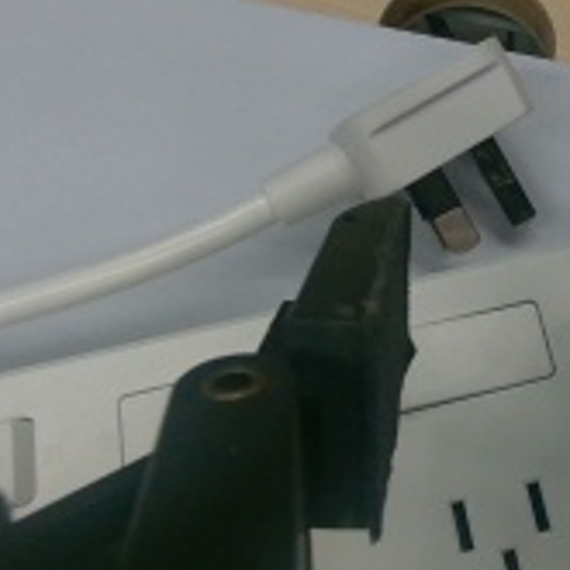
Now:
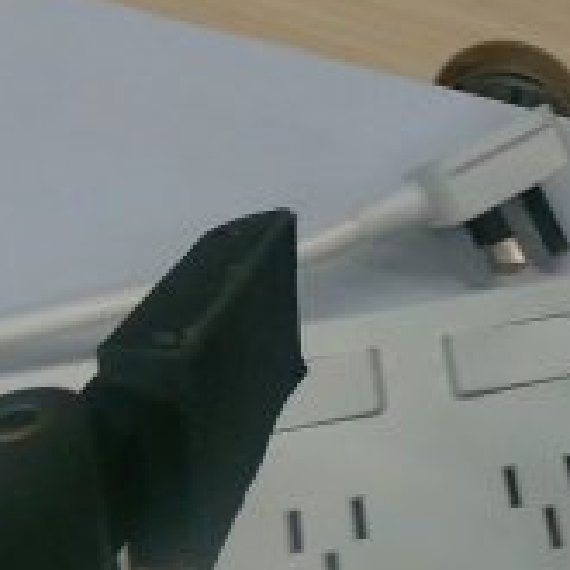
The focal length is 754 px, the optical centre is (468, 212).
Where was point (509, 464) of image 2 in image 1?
[458, 497]
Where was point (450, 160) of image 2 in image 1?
[373, 115]
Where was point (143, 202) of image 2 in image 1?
[27, 184]
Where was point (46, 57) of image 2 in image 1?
out of view
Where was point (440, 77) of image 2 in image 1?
[385, 17]
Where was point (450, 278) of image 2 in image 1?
hidden
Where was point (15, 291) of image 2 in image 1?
out of view
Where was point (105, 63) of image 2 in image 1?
out of view
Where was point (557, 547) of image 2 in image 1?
out of view
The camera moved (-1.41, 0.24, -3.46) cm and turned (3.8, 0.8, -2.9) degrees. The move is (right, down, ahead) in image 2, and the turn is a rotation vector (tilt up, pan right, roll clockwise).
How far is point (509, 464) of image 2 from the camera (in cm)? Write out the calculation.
Match in image 1: (458, 497)
Lens distortion: small
Without the rotation = (458, 497) rotated by (-3.8, -0.8, 2.9) degrees = (431, 555)
Disparity in y = 555 - 464 = 91 px
Pixels from centre = 555 - 212 = 343 px
Depth = (focal length * move down - pixels from centre * move ahead) / disparity = (754 * 0.24 - 343 * (-3.46)) / 91 = (180.96 - (-1186.78)) / 91 = 1367.74 / 91 = 15.0 cm
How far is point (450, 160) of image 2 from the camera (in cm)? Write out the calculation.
Match in image 1: (373, 115)
Lens distortion: small
Without the rotation = (373, 115) rotated by (-3.8, -0.8, 2.9) degrees = (367, 160)
Disparity in x = 367 - 450 = -83 px
Pixels from centre = 367 - 468 = -101 px
Depth = (focal length * move right - pixels from centre * move ahead) / disparity = (754 * (-1.41) - (-101) * (-3.46)) / (-83) = (-1063.14 - 349.46) / (-83) = -1412.6 / (-83) = 17.0 cm
